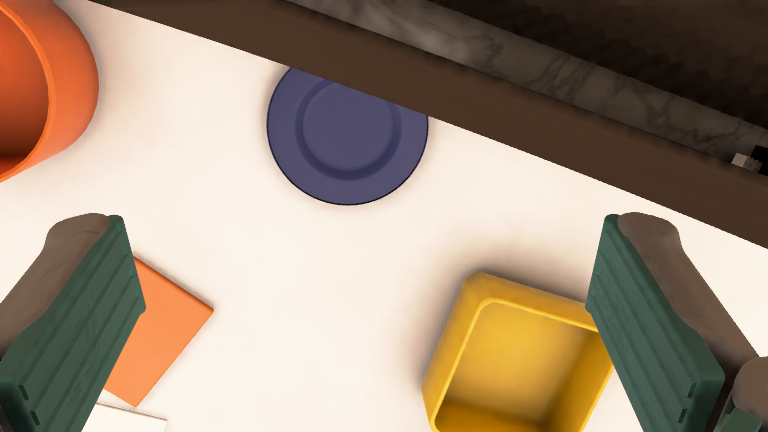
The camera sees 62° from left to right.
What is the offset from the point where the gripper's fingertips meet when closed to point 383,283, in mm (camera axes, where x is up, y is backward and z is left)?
(-30, -241, -4)

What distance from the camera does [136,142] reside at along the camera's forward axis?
0.341 metres

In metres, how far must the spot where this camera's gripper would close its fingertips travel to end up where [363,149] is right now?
0.216

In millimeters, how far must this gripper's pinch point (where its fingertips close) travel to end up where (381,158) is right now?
217

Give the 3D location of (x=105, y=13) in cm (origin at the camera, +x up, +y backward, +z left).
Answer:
(10.1, -32.1, 13.9)

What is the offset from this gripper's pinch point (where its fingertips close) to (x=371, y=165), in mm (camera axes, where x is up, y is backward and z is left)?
(37, -214, 3)

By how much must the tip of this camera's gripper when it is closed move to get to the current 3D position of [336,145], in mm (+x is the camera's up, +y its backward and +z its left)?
(47, -209, 22)

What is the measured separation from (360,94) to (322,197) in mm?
59

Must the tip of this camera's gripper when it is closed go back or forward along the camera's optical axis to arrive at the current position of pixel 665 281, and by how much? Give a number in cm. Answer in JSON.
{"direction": "back", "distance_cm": 2.6}

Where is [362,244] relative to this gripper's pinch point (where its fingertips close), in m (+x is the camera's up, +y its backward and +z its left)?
(-0.007, -0.233, 0.008)

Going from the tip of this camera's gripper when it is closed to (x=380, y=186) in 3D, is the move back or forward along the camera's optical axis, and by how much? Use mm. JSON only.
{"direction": "forward", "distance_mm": 215}

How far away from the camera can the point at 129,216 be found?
1.157 feet

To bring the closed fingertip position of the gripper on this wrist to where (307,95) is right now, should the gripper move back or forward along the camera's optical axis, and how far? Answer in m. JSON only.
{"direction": "forward", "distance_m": 0.198}

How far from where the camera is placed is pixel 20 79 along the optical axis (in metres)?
0.324

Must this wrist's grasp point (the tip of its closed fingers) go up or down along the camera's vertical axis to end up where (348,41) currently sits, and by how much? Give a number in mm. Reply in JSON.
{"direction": "up", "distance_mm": 27}

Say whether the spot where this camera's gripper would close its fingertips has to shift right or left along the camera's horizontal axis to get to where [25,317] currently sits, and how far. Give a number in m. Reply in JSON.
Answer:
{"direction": "left", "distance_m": 0.053}

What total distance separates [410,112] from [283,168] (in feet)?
0.243

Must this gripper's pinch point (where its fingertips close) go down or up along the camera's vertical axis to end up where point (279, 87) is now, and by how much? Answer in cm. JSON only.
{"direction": "up", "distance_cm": 7.6}

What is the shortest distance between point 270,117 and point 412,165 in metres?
0.080

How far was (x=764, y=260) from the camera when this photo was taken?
0.394 metres
